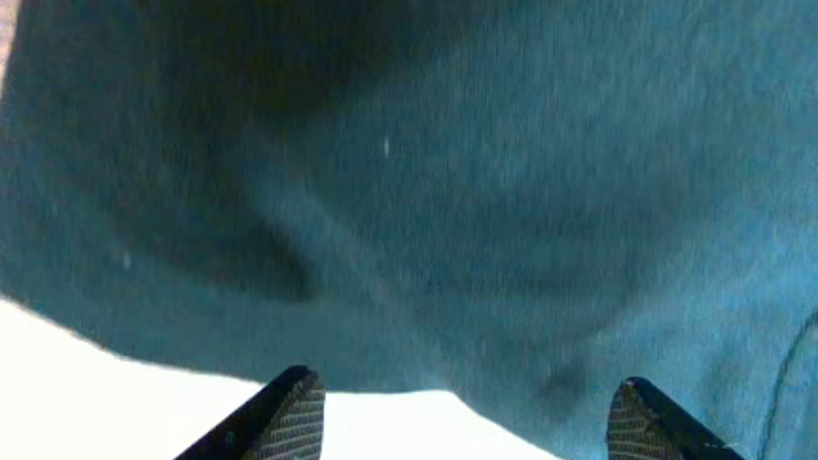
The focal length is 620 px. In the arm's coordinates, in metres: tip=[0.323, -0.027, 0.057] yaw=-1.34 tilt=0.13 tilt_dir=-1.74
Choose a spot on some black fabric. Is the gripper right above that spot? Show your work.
Black fabric: pixel (514, 123)
Where the gripper would land: (439, 211)
Offset right in the image ≈ 0.017 m
Offset up in the image ≈ 0.023 m
Image right, in the arm's axes = (cos(yaw), sin(yaw)) = (cos(-1.34), sin(-1.34)) = (0.229, -0.973)
Image up, in the arm's axes = (-sin(yaw), cos(yaw)) = (0.973, 0.229)
Move = offset right × image right + offset up × image up = 0.017 × (0.229, -0.973) + 0.023 × (0.973, 0.229) = (0.026, -0.011) m
New position = tip + move = (0.323, -0.027) + (0.026, -0.011) = (0.349, -0.038) m
Distance to move = √(0.026² + (-0.011)²) = 0.028 m
Lined up (within 0.02 m)? 0.028 ≥ 0.02, so no
